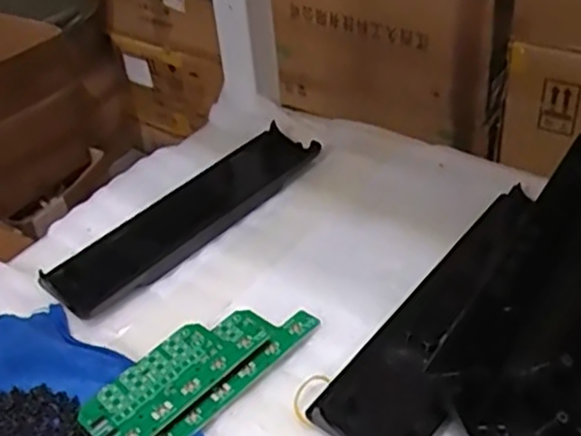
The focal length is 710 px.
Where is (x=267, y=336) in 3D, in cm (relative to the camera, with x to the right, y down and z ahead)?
(-1.4, 7.6, 45.3)

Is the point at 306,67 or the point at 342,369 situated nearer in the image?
the point at 342,369

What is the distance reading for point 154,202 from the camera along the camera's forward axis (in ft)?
1.911

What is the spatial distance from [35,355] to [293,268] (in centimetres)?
18.6

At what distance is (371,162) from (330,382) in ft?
0.790

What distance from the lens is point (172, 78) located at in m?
1.793

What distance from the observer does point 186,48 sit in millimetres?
1756

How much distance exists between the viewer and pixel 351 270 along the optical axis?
50.5 cm

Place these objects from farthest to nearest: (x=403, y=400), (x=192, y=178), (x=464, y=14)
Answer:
(x=464, y=14) → (x=192, y=178) → (x=403, y=400)

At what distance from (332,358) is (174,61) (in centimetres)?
146.7

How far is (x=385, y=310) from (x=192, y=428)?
146 mm

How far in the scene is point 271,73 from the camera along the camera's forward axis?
68.6cm

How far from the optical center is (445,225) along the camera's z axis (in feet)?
1.721

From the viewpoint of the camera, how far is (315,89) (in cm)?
159.5

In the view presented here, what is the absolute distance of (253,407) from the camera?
427mm

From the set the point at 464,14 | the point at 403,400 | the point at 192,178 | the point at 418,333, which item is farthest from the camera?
the point at 464,14

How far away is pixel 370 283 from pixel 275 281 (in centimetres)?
6.9

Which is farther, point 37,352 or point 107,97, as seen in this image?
point 107,97

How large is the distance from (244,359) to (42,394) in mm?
129

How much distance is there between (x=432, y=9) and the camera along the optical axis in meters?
1.265

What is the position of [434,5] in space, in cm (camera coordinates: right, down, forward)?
(25.3, -37.4, 125.8)

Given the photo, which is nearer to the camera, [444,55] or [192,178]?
[192,178]

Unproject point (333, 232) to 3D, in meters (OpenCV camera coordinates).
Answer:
(0.033, 0.011, 0.545)
